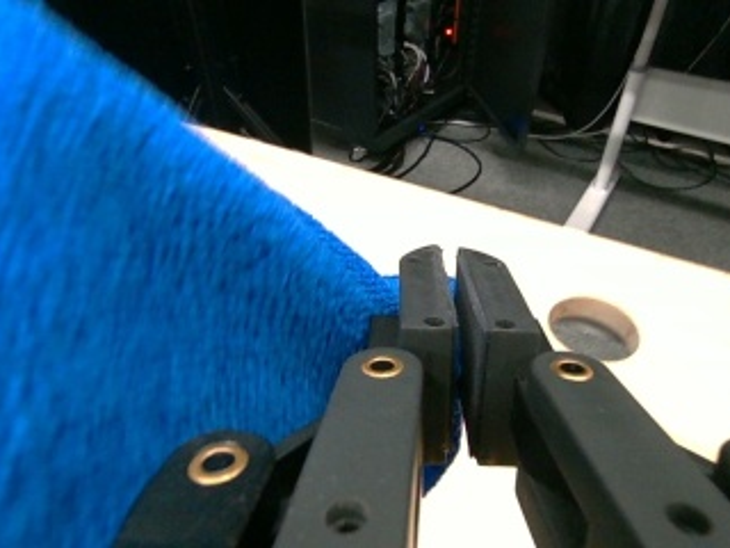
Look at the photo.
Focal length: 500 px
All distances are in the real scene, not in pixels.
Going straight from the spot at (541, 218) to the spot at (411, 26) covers 0.8 meters.
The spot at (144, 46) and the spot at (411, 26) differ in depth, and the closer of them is the spot at (144, 46).
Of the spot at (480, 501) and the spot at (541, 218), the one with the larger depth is the spot at (541, 218).
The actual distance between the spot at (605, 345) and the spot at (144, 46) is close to 1.4 meters.
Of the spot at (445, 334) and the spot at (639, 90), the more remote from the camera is the spot at (639, 90).
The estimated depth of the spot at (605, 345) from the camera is 0.3 meters.
